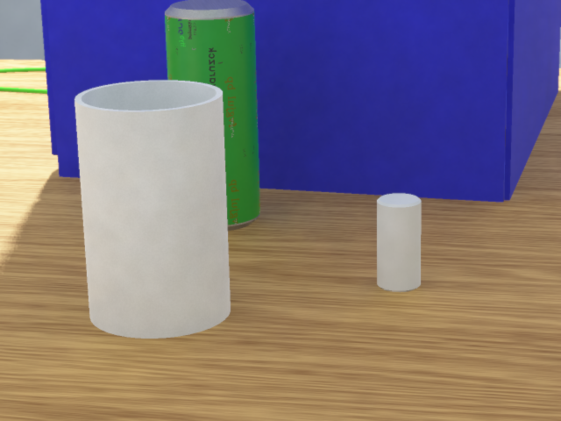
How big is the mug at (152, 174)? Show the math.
Real span: about 13.3 cm
Edge pixels: (147, 81), (161, 338)
Span in pixels = sqrt((161 - 147)^2 + (338 - 81)^2) = 257 px
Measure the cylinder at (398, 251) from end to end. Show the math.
Real span: about 5.2 cm
Edge pixels: (398, 193), (398, 291)
Span in pixels = 291 - 193 = 98 px
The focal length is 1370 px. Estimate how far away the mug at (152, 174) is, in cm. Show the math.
Distance = focal length * real span / span in pixels = 1370 * 13.3 / 257 = 70.9 cm
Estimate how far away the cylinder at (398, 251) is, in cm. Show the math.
Distance = focal length * real span / span in pixels = 1370 * 5.2 / 98 = 72.7 cm
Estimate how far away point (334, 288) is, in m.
0.73
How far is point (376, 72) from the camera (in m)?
0.87
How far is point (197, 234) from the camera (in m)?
0.66
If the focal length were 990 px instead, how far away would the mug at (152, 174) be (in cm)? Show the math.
Distance = focal length * real span / span in pixels = 990 * 13.3 / 257 = 51.2 cm
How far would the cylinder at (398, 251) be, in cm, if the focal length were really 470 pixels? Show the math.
Distance = focal length * real span / span in pixels = 470 * 5.2 / 98 = 24.9 cm
